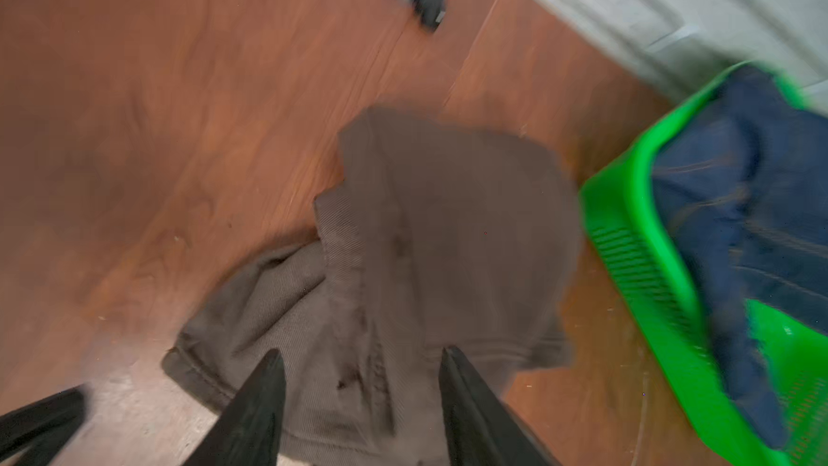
Input: Determine whether the denim garment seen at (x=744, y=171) is positioned to the right of the gripper in the frame.
A. Yes
B. No
Output: A. Yes
Input: Is the gripper more to the left than the green basket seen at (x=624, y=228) is?
A. No
B. Yes
Output: B. Yes
Input: So how far away from us is the denim garment in this picture?
A. 47.2cm
B. 80.3cm
C. 136.5cm
D. 27.8cm
Output: D. 27.8cm
Input: fingertips to the green basket, forward component along the tool axis only?
A. 19.0cm
B. 38.3cm
Output: A. 19.0cm
